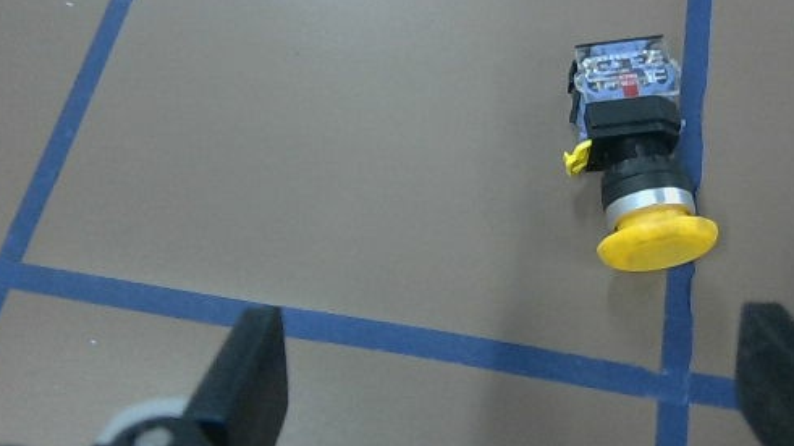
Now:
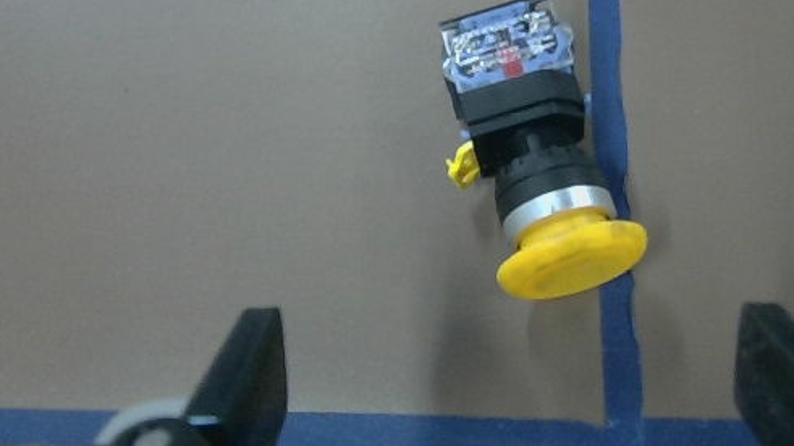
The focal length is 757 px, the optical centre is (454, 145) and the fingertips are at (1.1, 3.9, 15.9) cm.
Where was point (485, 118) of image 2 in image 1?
[604, 125]
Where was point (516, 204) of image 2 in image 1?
[621, 194]
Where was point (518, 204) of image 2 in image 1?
[622, 195]
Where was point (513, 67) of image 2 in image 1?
[631, 89]
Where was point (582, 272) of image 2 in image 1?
[665, 253]
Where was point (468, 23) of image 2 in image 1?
[598, 49]
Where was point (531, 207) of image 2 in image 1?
[633, 199]
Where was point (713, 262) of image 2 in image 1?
[758, 262]
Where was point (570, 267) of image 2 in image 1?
[660, 247]
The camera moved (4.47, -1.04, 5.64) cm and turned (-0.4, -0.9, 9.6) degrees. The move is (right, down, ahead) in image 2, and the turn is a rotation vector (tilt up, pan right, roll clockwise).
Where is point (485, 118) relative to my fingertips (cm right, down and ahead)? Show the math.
Same point in image 1: (604, 125)
Lens distortion: small
With the camera's turn undone = (604, 125) rotated by (0.4, 0.9, -9.6) degrees = (610, 94)
Parallax in x = 610 - 485 = 125 px
Pixels from centre = 610 - 454 = 156 px
Depth = (focal length · move right - pixels from centre · move ahead) / parallax = (757 · 4.47 - 156 · 5.64) / 125 = (3383.79 - 879.84) / 125 = 2503.95 / 125 = 20.0 cm
Right of the camera = (x - centre x) · depth / focal length = (485 - 454) · 20.0 / 757 = 0.8 cm
Down from the camera = (y - centre y) · depth / focal length = (118 - 145) · 20.0 / 757 = -0.7 cm
From the fingertips = (right, down, depth) - fingertips = (0.8, -0.7, 20.0) - (1.1, 3.9, 15.9) = (-0.3, -4.6, 4.1) cm
Between the fingers? no
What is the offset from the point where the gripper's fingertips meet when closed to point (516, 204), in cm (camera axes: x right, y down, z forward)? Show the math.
Same point in image 1: (621, 194)
Lens distortion: small
With the camera's turn undone = (621, 194) rotated by (0.4, 0.9, -9.6) degrees = (639, 159)
Parallax in x = 639 - 516 = 123 px
Pixels from centre = 639 - 454 = 185 px
Depth = (focal length · move right - pixels from centre · move ahead) / parallax = (757 · 4.47 - 185 · 5.64) / 123 = (3383.79 - 1043.4) / 123 = 2340.39 / 123 = 19.0 cm
Right of the camera = (x - centre x) · depth / focal length = (516 - 454) · 19.0 / 757 = 1.6 cm
Down from the camera = (y - centre y) · depth / focal length = (204 - 145) · 19.0 / 757 = 1.5 cm
From the fingertips = (right, down, depth) - fingertips = (1.6, 1.5, 19.0) - (1.1, 3.9, 15.9) = (0.5, -2.4, 3.1) cm
Between the fingers? no
